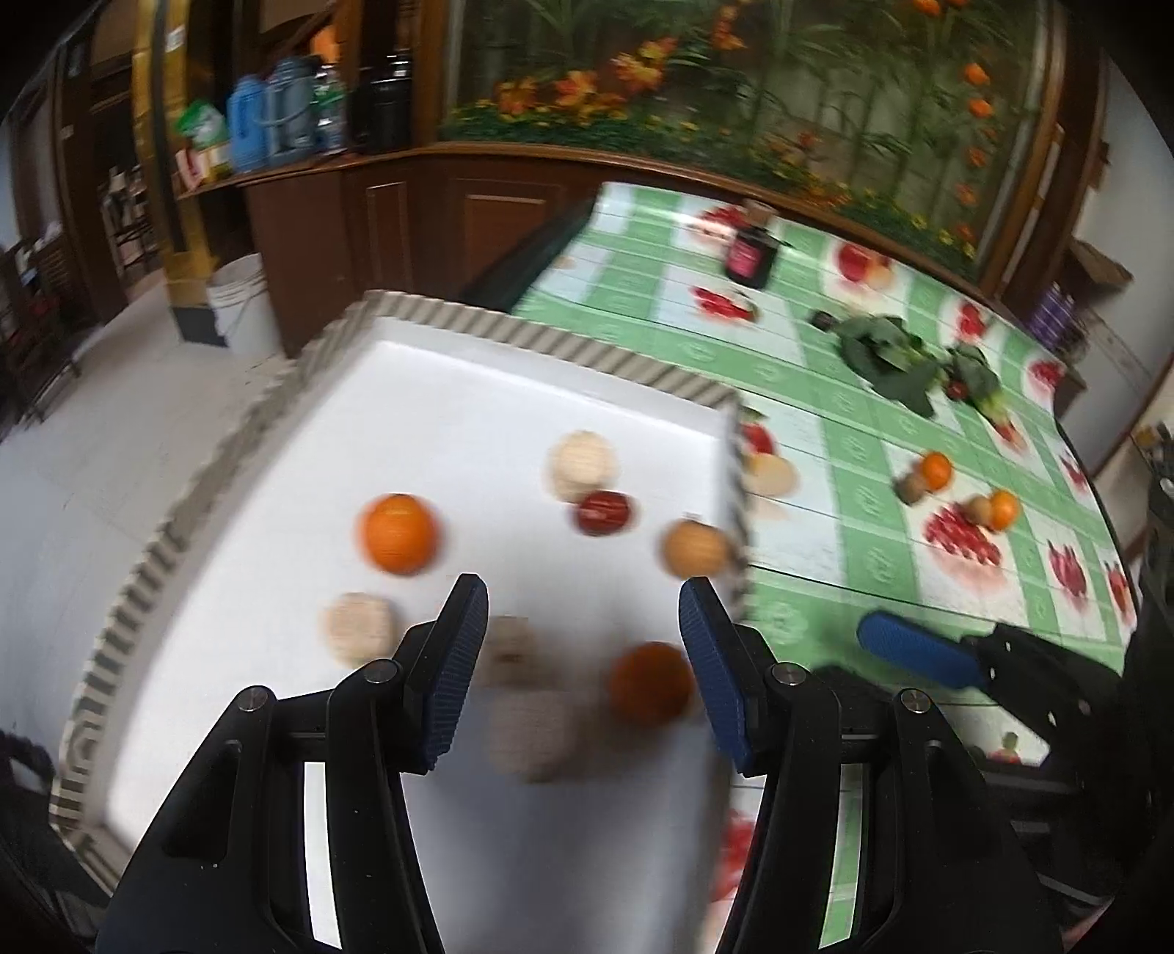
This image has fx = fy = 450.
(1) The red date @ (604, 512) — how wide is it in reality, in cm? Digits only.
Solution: 2.8
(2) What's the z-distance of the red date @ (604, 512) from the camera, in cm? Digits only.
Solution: 19.3
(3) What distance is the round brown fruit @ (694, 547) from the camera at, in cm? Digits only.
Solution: 18.1
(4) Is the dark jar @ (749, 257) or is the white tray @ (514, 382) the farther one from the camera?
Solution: dark jar
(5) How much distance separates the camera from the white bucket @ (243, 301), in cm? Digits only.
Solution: 118.6
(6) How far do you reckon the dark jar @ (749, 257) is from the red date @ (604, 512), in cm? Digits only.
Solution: 36.0
